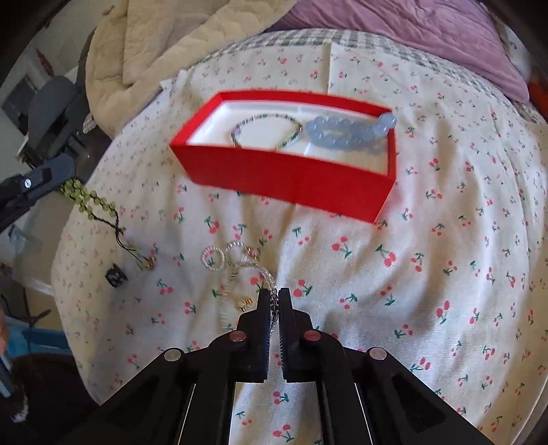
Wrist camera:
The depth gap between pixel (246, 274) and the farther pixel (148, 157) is 9.5 cm.
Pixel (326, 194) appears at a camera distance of 14.8 cm.
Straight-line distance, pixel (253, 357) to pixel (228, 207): 14.2 cm.
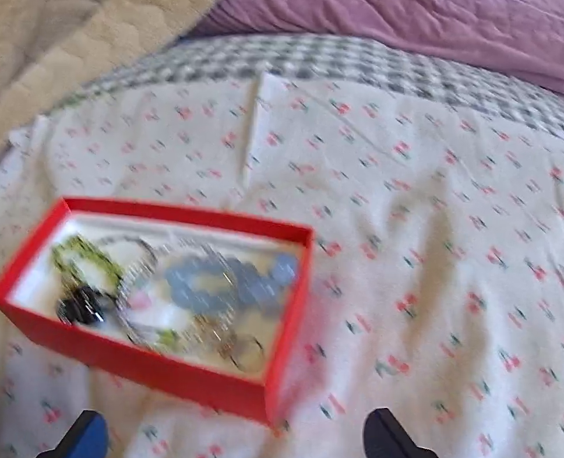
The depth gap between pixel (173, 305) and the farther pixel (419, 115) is 13.3 cm.
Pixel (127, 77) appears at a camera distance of 43.3 cm.
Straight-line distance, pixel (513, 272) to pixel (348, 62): 28.8 cm.
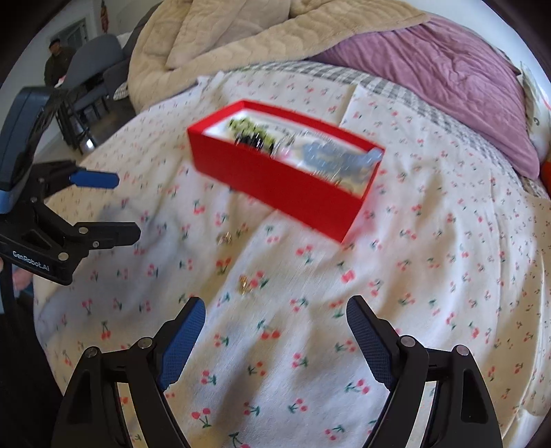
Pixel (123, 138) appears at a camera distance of 32.5 cm.
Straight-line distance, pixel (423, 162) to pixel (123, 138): 55.4 cm.
